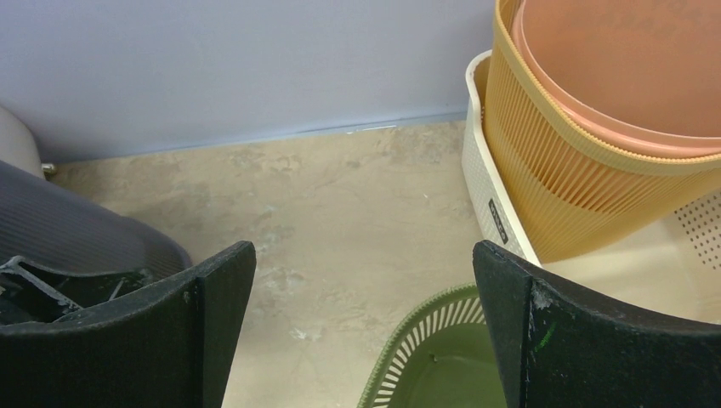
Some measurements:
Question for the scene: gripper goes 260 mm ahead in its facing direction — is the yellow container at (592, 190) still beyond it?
No
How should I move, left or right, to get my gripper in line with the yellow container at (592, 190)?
right
